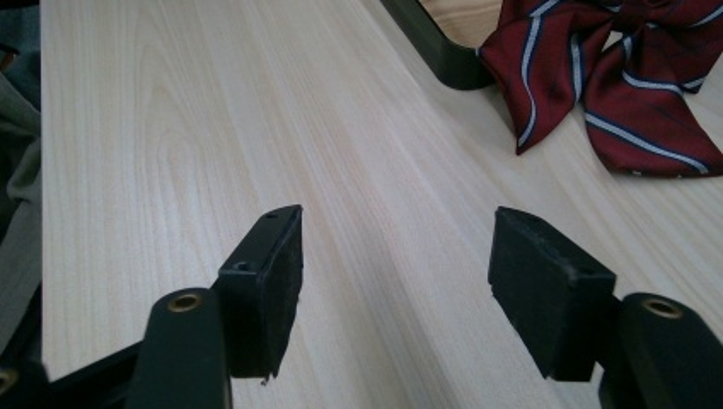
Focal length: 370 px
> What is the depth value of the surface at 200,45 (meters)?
0.249 meters
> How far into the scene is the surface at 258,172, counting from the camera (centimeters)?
19.9 centimeters
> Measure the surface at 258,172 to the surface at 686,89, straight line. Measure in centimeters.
24.7 centimeters
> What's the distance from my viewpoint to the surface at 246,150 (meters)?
0.207 meters
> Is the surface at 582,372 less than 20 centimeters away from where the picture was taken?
yes
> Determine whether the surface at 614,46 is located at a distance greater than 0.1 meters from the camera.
yes
